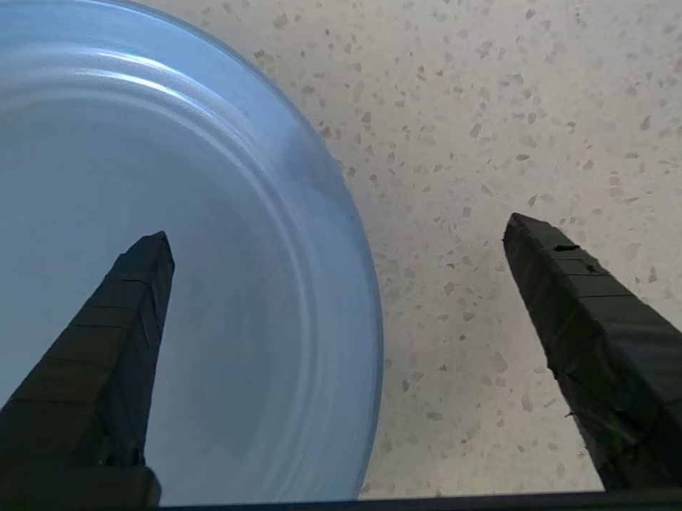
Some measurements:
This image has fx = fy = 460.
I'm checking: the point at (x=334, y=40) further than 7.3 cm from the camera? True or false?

True

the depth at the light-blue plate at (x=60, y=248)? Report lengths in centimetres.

13.9 cm

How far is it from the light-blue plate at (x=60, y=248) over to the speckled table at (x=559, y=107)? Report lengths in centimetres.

16.6 cm

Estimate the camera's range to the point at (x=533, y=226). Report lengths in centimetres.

11.5 cm

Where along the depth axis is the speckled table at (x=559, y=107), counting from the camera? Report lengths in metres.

0.152 m

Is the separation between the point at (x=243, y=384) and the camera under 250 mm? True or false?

True

